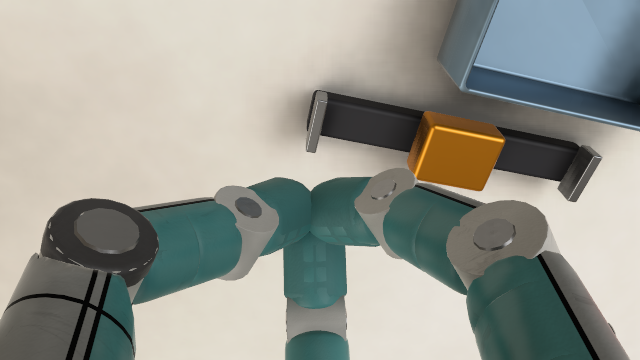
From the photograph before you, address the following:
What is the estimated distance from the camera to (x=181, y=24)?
0.827ft

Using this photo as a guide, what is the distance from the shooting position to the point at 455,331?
378 mm

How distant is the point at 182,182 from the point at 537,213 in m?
0.259

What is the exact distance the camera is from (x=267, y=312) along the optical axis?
0.365 m

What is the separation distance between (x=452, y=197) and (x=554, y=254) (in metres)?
0.026

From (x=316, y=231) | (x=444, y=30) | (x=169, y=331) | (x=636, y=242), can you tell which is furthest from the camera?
(x=169, y=331)

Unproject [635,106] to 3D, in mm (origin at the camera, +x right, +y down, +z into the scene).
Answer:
(185, -43, 268)

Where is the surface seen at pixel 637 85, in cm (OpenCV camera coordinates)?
(18.6, -5.5, 26.9)

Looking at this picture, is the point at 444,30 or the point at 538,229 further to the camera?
the point at 444,30

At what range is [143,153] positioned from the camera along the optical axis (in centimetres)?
29.2

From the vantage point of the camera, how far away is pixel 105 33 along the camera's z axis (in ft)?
0.834

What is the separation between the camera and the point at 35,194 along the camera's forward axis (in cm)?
30.7

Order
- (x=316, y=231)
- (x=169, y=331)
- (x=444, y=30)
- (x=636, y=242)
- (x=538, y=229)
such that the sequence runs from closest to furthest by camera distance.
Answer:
1. (x=538, y=229)
2. (x=316, y=231)
3. (x=444, y=30)
4. (x=636, y=242)
5. (x=169, y=331)

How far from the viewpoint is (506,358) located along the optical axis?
63 millimetres

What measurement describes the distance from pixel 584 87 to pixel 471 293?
244mm

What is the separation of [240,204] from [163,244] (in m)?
0.024

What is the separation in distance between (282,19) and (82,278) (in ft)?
0.691

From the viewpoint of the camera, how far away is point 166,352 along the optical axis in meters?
0.389

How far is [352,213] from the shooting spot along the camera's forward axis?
112mm

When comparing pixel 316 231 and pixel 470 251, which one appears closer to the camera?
pixel 470 251

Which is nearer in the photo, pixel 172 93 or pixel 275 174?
pixel 172 93

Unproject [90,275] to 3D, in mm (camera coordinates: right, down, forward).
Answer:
(-34, 14, 69)

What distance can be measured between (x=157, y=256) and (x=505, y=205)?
0.209 ft
